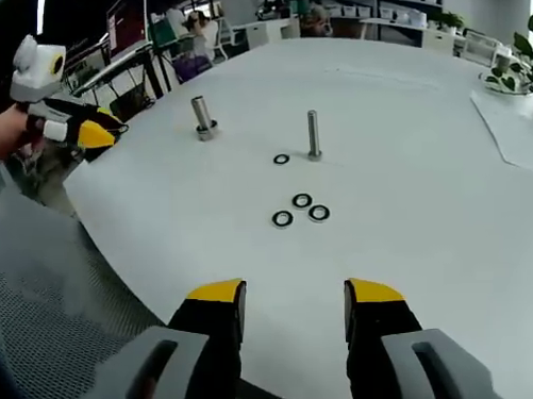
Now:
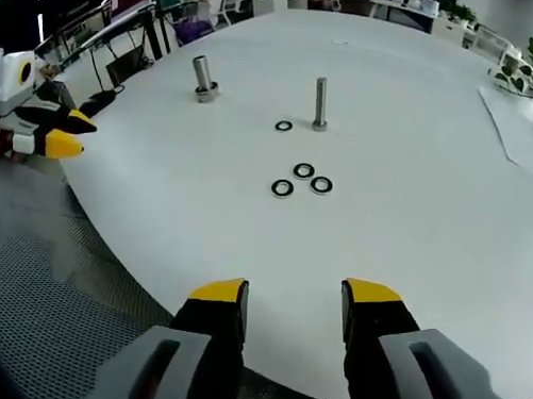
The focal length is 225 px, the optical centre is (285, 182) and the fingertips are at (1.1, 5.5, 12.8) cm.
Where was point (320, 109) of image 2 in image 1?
[314, 140]
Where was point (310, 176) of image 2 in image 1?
[308, 205]
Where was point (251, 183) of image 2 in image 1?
[252, 216]
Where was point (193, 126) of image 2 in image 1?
[194, 164]
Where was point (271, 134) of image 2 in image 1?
[269, 168]
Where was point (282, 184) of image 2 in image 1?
[282, 215]
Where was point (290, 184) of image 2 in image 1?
[290, 215]
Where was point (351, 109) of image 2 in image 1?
[344, 136]
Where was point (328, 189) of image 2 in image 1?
[325, 217]
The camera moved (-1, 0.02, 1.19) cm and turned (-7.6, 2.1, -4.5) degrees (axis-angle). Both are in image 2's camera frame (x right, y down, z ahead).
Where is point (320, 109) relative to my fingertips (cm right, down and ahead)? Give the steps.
Same point in image 1: (314, 140)
Lens distortion: too large to triangulate
Estimated depth ≈ 22.7 cm
Right of the camera ≈ 3.7 cm
Down from the camera ≈ -7.8 cm
Offset = (right, down, depth) − fingertips = (3.7, -7.8, 22.7) − (1.1, 5.5, 12.8) = (2.6, -13.3, 9.9) cm
Would the fingertips close on that exact spot? no
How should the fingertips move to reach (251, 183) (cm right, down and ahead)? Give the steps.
Same point in image 1: (252, 216)
Lens distortion: small
With the camera's turn undone = (252, 216) rotated by (7.6, -2.1, 4.5) degrees = (243, 183)
Shift in x = 243 − 251 = -8 px, too small to triangulate
Estimated depth ≈ 20.3 cm
Right of the camera = (x − centre x) × depth ÷ focal length = (251 − 285) × 20.3 ÷ 225 = -3.1 cm
Down from the camera = (y − centre y) × depth ÷ focal length = (183 − 182) × 20.3 ÷ 225 = 0.1 cm
Offset = (right, down, depth) − fingertips = (-3.1, 0.1, 20.3) − (1.1, 5.5, 12.8) = (-4.2, -5.4, 7.5) cm
Would the fingertips close on that exact spot? no
